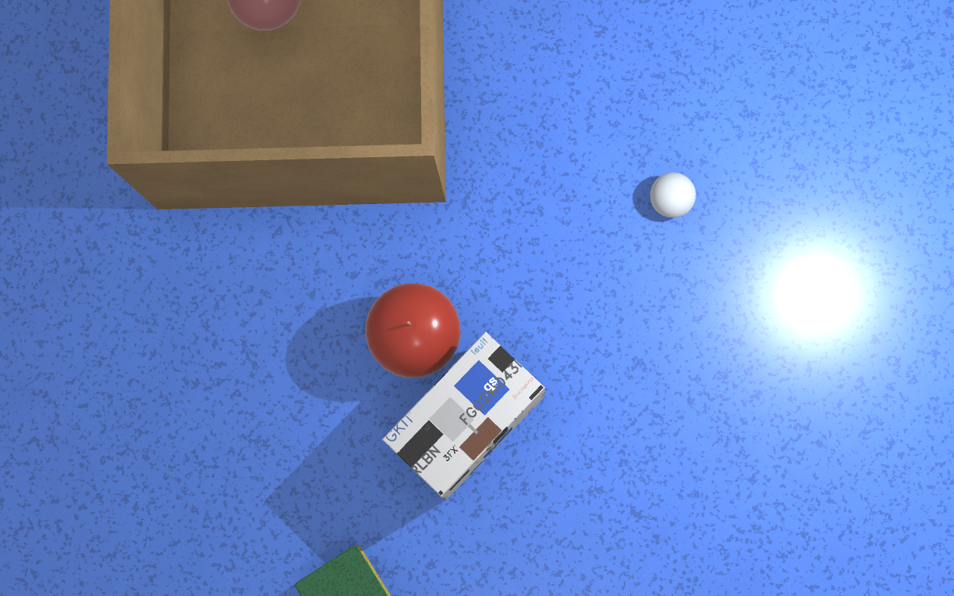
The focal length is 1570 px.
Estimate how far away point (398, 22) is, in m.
1.43
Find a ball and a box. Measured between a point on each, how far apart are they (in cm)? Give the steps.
Ball: pixel (673, 194), depth ≈ 135.4 cm
Box: pixel (465, 416), depth ≈ 128.8 cm
Gap across the image ≈ 25.9 cm
Depth gap = 135.4 - 128.8 = 6.6 cm
Total distance = √(gap across the image² + depth gap²) = √(25.9² + 6.6²) = 26.7 cm
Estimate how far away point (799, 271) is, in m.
1.38
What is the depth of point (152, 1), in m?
1.37
